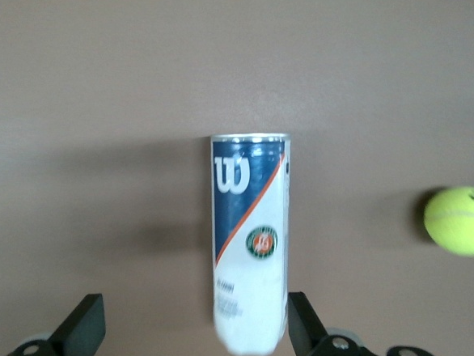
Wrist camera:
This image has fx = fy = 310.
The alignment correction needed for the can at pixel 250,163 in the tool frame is 4.0 cm right and 6.5 cm up.
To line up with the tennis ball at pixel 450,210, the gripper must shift right.
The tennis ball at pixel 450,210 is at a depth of 30.0 cm.
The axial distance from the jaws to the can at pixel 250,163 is 11.0 cm.
